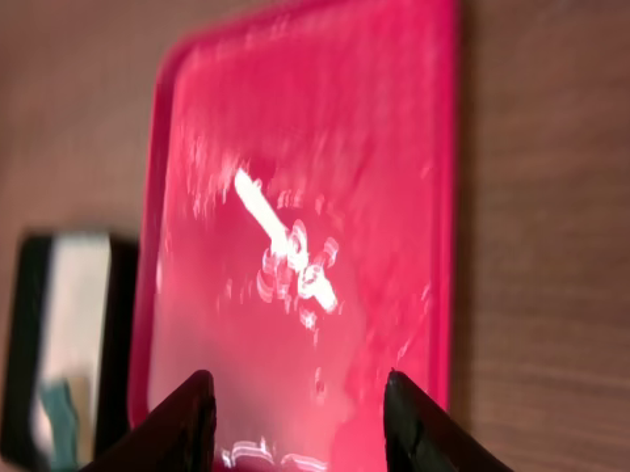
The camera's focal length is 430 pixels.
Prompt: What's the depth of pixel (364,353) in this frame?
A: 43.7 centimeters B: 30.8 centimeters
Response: B

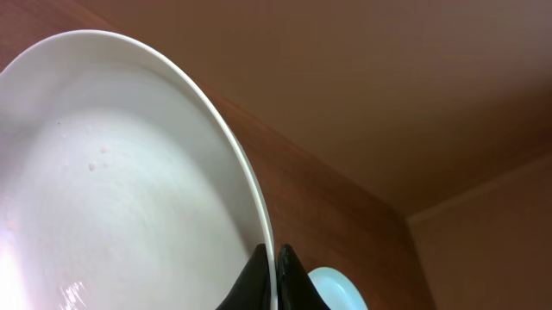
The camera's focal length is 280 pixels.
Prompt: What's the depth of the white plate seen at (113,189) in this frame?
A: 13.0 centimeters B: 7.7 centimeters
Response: A

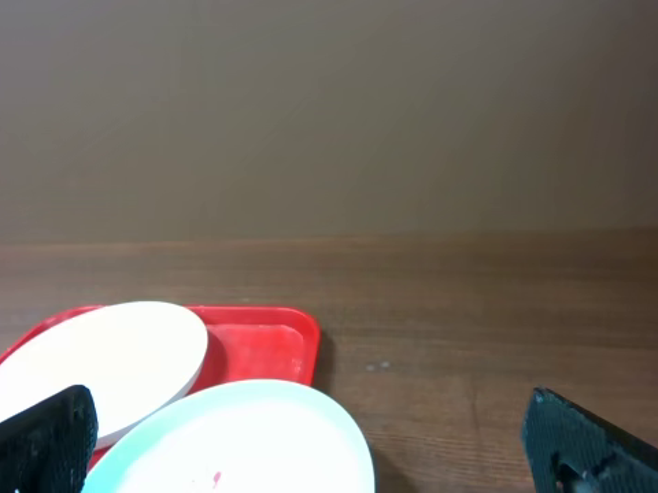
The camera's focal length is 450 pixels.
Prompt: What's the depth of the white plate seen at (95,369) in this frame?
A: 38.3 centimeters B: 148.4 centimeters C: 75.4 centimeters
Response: A

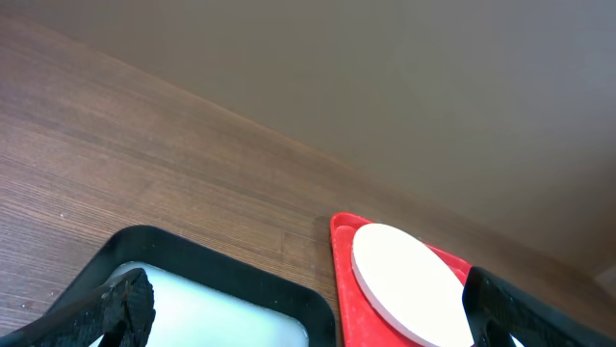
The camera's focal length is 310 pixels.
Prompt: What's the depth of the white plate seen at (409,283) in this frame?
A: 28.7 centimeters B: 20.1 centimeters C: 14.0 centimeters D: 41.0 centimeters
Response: D

